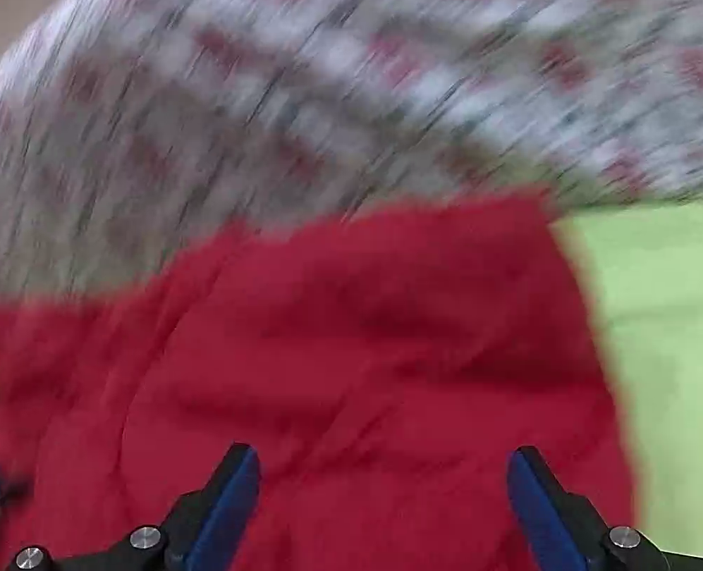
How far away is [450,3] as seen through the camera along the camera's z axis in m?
0.298

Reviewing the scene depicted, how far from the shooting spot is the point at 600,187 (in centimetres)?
32.7

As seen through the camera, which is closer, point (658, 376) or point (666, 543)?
point (666, 543)

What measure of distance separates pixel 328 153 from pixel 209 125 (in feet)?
0.366

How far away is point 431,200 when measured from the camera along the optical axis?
0.374m

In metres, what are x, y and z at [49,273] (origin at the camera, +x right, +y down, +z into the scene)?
(-0.407, -0.028, 0.484)

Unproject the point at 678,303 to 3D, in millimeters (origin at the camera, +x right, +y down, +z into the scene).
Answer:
(225, 6, 238)

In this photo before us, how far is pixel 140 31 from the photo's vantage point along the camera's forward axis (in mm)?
310

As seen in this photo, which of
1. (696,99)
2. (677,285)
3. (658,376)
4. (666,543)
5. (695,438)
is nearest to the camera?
(666,543)

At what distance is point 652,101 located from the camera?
0.296 meters

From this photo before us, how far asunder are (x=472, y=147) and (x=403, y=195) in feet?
0.243

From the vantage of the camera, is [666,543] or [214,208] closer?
[666,543]

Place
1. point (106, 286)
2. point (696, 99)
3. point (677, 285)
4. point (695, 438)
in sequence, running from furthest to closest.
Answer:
point (106, 286), point (696, 99), point (677, 285), point (695, 438)

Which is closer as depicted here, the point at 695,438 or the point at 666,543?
the point at 666,543

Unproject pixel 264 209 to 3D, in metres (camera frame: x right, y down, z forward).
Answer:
(-0.082, -0.073, 0.403)

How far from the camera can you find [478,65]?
317 millimetres

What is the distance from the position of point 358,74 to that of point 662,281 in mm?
280

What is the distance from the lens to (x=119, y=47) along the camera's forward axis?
0.317 metres

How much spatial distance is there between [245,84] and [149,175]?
0.137m

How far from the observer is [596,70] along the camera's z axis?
0.301 m

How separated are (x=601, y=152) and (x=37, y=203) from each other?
59.9cm

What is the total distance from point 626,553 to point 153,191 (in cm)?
44.9

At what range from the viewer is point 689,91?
0.925 ft
